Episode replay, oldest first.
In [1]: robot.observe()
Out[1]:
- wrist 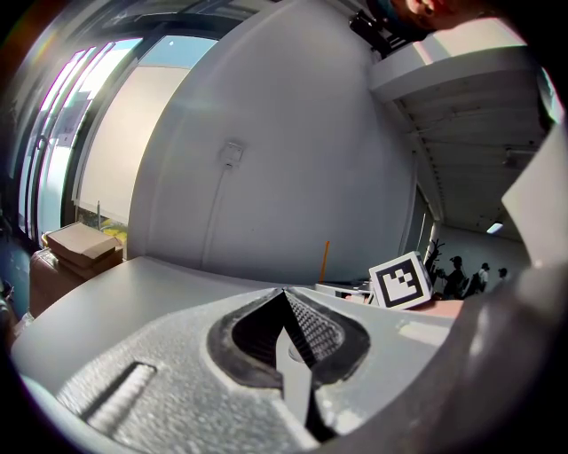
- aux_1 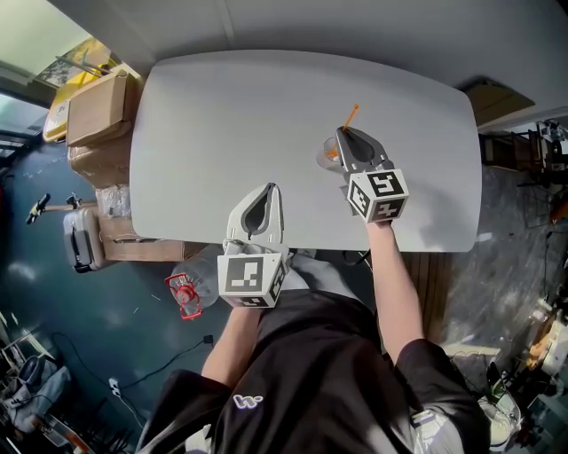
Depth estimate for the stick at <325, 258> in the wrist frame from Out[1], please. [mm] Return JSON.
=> {"result_mm": 804}
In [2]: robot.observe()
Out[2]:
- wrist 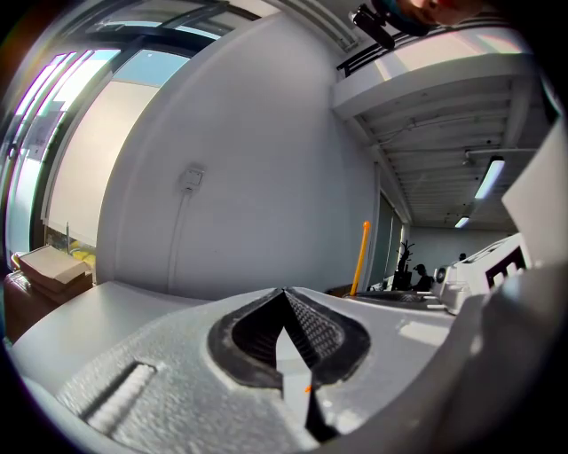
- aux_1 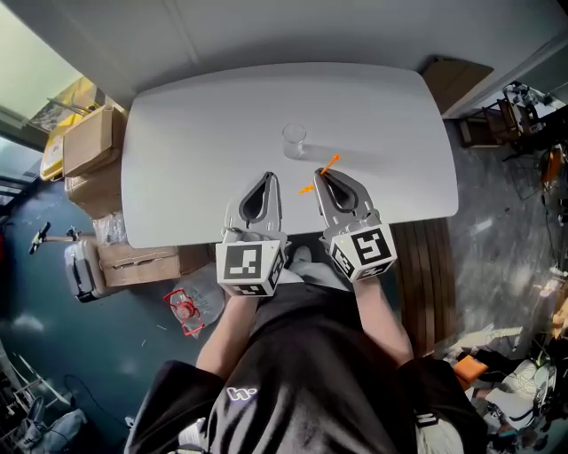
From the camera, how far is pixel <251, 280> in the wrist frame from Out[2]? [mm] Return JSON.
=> {"result_mm": 671}
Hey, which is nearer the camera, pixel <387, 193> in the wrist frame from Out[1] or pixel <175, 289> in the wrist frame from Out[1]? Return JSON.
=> {"result": "pixel <175, 289> in the wrist frame from Out[1]"}
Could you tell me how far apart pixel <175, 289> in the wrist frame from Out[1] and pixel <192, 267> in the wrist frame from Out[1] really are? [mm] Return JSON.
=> {"result_mm": 202}
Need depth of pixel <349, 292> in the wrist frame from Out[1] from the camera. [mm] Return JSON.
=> {"result_mm": 186}
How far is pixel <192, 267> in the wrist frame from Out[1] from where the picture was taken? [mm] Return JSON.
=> {"result_mm": 512}
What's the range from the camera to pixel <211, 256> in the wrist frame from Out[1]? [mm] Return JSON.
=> {"result_mm": 542}
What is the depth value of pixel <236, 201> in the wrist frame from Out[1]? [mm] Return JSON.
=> {"result_mm": 559}
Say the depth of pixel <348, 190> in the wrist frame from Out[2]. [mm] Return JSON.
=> {"result_mm": 1177}
